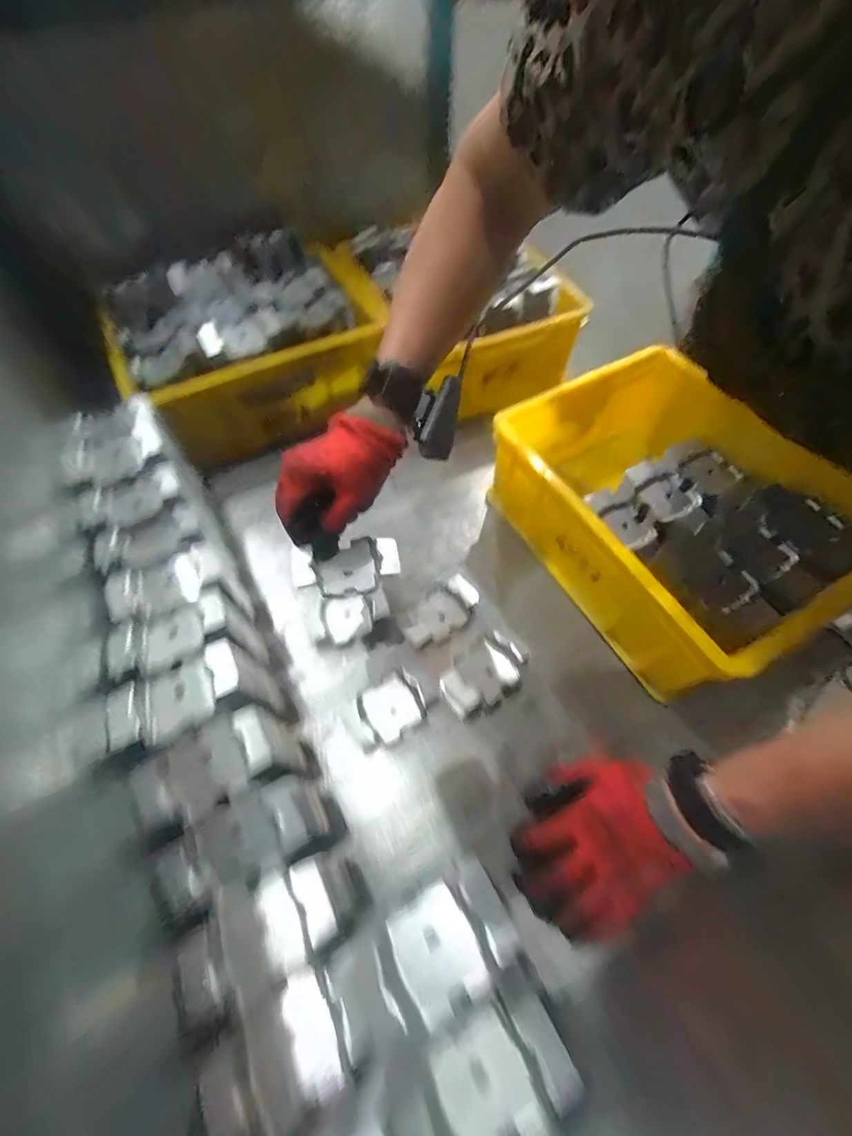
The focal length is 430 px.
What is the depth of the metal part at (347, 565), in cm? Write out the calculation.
Edges: (291, 578), (399, 559)
Physical size ≈ 9.6 cm
Size in pixels = √((399 − 291)² + (578 − 559)²) = 110 px
Distance = focal length × physical size / size in pixels = 430 × 9.6 / 110 = 37.5 cm
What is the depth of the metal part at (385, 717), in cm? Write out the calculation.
Edges: (347, 731), (420, 687)
Physical size ≈ 8.5 cm
Size in pixels = √((420 − 347)² + (731 − 687)²) = 85 px
Distance = focal length × physical size / size in pixels = 430 × 8.5 / 85 = 43.0 cm
